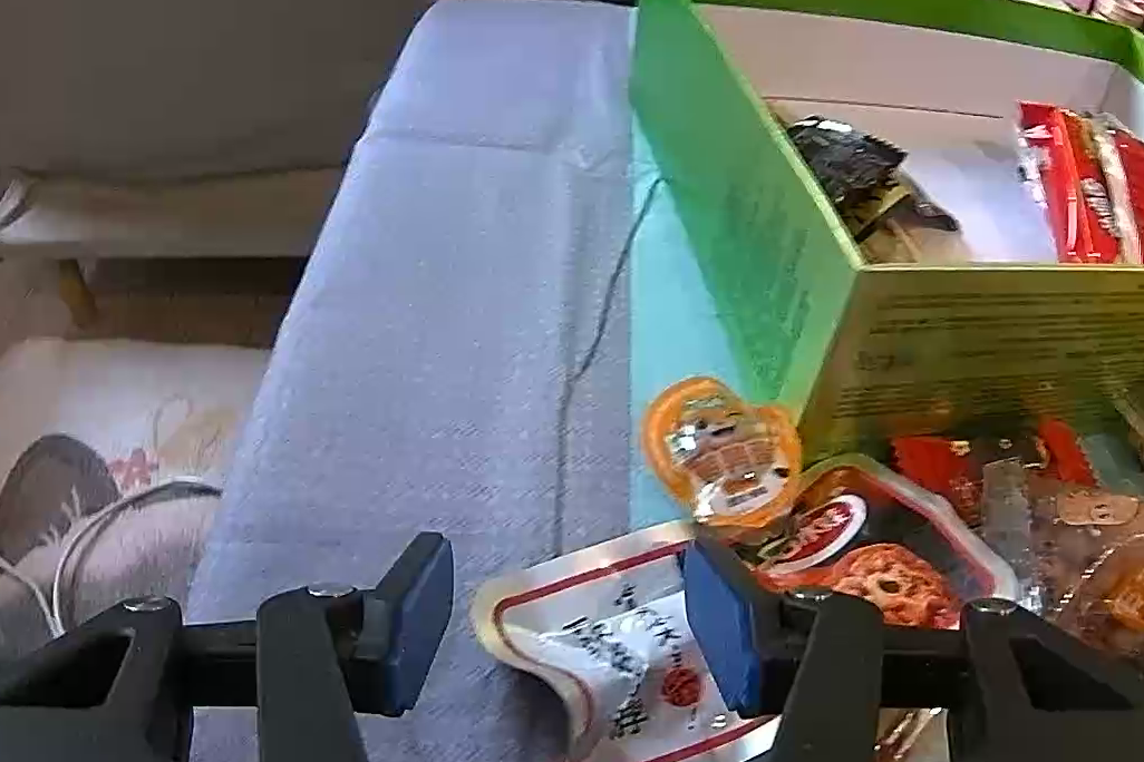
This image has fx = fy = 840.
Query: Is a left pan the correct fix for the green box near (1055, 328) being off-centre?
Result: no
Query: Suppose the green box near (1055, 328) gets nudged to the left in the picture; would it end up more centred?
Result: yes
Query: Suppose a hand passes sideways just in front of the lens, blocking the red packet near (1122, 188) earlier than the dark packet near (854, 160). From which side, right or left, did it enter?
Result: right
